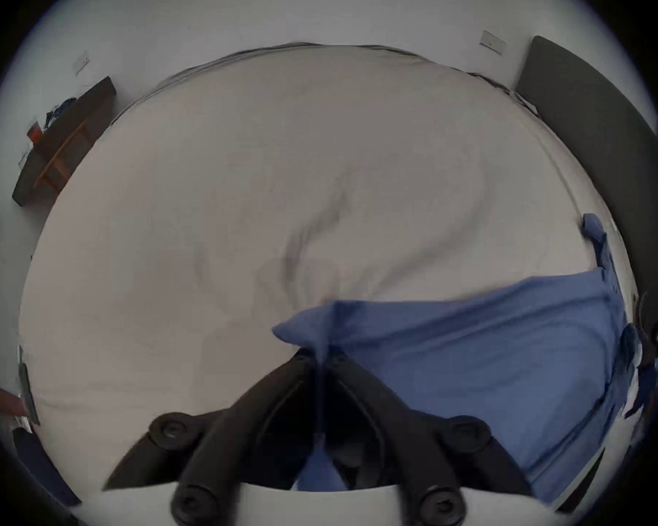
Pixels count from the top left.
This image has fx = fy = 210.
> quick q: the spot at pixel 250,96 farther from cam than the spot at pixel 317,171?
yes
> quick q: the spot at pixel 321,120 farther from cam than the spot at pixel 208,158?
yes
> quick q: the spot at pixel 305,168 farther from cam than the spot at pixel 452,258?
yes
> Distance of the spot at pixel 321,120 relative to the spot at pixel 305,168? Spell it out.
four inches
